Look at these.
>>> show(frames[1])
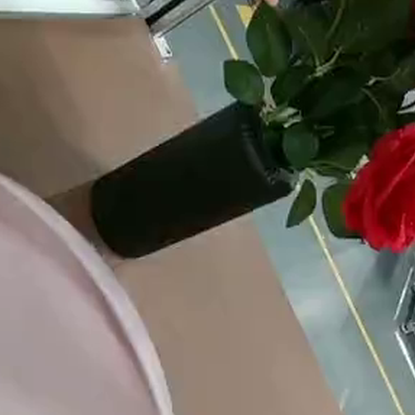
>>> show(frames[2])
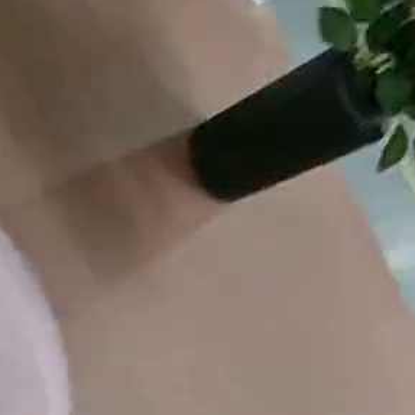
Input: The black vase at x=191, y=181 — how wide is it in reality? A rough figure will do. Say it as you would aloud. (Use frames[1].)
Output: Nine centimetres.
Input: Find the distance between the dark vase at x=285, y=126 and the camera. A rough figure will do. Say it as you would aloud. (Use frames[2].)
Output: Fifty-two centimetres.
